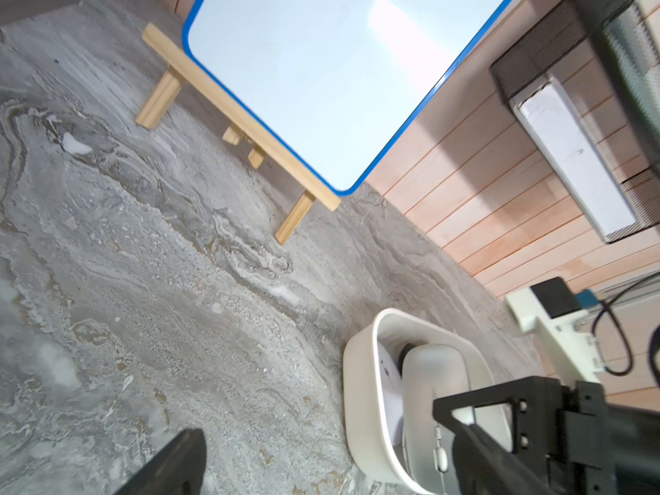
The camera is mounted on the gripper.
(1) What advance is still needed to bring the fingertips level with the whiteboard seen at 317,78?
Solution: The whiteboard seen at 317,78 is 10.3 inches ahead.
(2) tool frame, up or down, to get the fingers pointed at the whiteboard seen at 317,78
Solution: It's up in the gripper's frame.
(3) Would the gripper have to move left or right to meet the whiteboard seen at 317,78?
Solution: Left for the whiteboard seen at 317,78.
